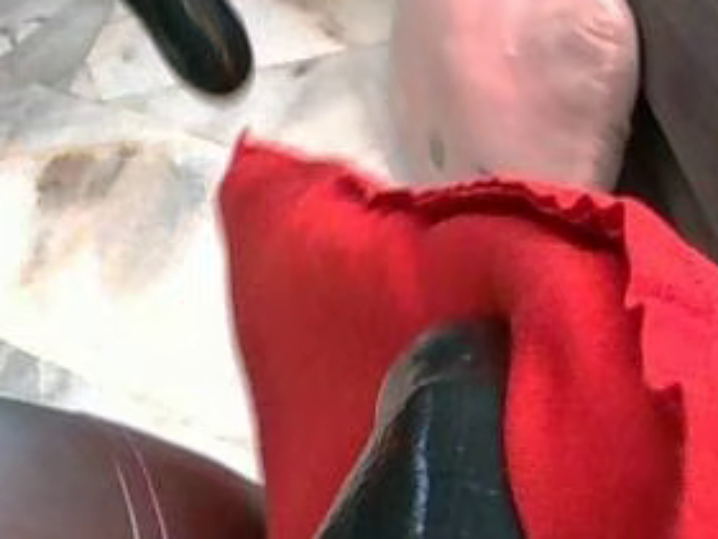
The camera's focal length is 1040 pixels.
[INFO] point <85, 274> camera depth: 44.9 in.
[INFO] point <568, 537> distance from viewpoint: 2.5 in.
[INFO] point <6, 259> z distance from camera: 46.1 in.
[INFO] depth to point <44, 169>: 48.8 in.
